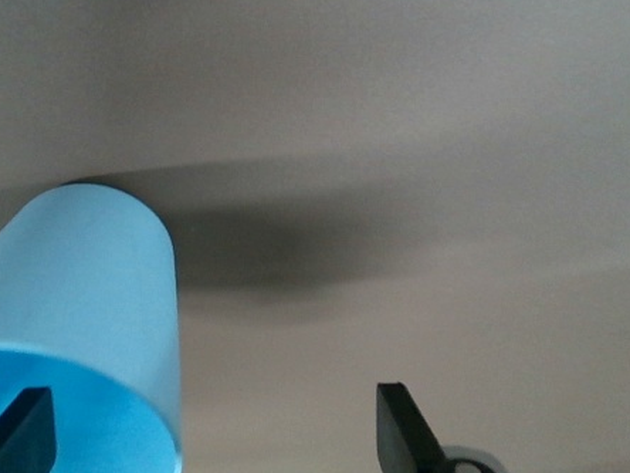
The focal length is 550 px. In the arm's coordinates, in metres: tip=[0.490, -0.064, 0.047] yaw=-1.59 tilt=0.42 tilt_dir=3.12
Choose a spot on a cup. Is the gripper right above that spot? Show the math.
Cup: at (65, 317)
Where the gripper would land: (223, 272)
Offset right in the picture ≈ -0.033 m
Offset up in the picture ≈ 0.045 m, after correcting for the viewing angle (in raw pixels, the point is below the landing spot)
Picture right, in the arm's axes = (cos(yaw), sin(yaw)) = (cos(-1.59), sin(-1.59)) = (-0.019, -1.000)
Picture up, in the arm's axes = (-sin(yaw), cos(yaw)) = (1.000, -0.019)
Move = offset right × picture right + offset up × picture up = -0.033 × (-0.019, -1.000) + 0.045 × (1.000, -0.019) = (0.046, 0.032) m
New position = tip + move = (0.490, -0.064) + (0.046, 0.032) = (0.536, -0.032) m
Distance to move = √(0.046² + 0.032²) = 0.056 m
Lined up (within 0.02 m)? 0.056 ≥ 0.02, so no
